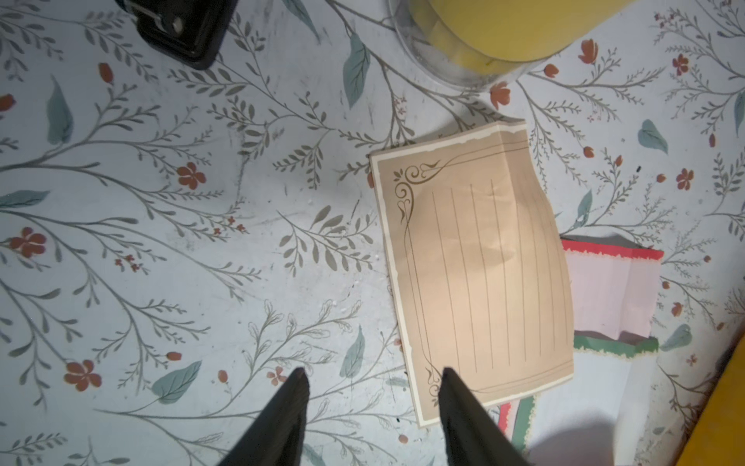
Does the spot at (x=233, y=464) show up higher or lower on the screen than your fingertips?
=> In the image, the spot at (x=233, y=464) appears lower than the fingertips.
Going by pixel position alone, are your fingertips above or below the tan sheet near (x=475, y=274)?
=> The fingertips appear below the tan sheet near (x=475, y=274) in the picture.
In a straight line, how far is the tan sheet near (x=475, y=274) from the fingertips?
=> 4.2 in, roughly.
